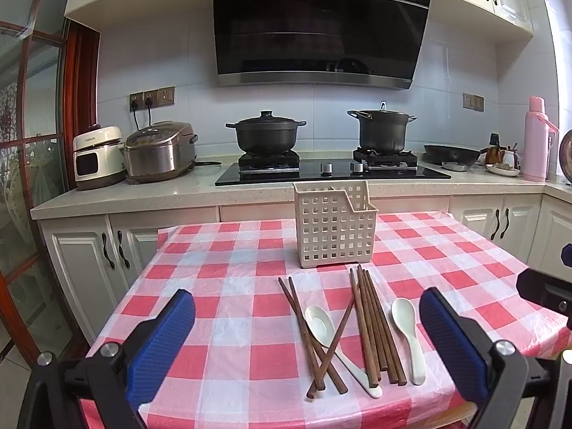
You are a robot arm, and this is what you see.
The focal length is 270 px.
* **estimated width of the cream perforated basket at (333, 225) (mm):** 145
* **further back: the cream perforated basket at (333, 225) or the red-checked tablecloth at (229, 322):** cream perforated basket
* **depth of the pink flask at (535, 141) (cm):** 86.2
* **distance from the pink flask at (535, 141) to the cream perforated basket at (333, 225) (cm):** 109.8
